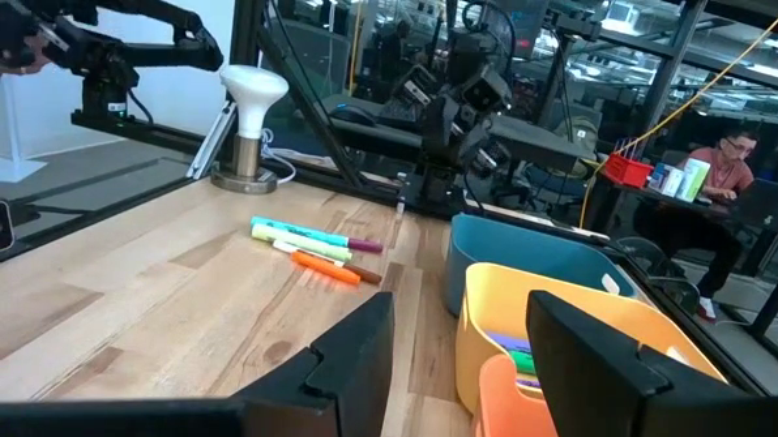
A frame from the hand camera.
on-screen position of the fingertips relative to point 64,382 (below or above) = Above.
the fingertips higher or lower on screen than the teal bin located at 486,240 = Lower.
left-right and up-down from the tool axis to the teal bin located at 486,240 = 68 mm to the right / 128 mm down.
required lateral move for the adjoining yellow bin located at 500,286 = Right.
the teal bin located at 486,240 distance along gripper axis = 379 mm.
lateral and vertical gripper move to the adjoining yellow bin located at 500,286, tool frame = 67 mm to the right / 135 mm down.
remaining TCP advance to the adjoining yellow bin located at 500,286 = 274 mm.
